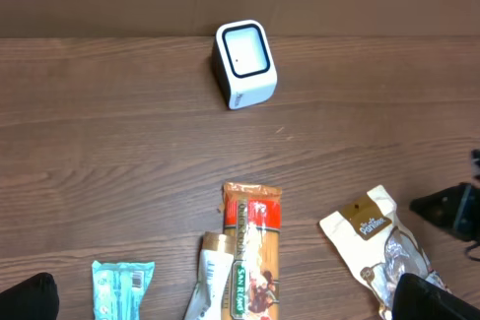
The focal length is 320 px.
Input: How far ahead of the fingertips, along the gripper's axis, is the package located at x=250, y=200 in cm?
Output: 36.7 cm
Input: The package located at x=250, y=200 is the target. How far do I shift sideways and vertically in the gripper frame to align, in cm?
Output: 4.8 cm to the right and 18.0 cm down
